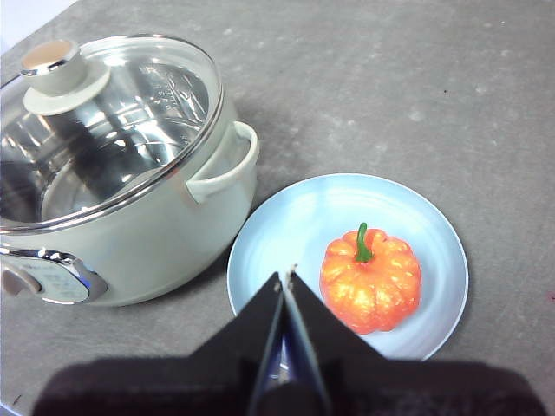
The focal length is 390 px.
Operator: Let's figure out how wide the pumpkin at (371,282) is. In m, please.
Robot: About 0.073m.
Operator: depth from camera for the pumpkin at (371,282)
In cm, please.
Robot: About 28.4cm.
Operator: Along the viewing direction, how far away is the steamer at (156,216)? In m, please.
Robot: About 0.281m.
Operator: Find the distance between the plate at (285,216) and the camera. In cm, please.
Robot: About 39.3cm.
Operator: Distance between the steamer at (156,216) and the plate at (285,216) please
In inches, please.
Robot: About 5.7in.
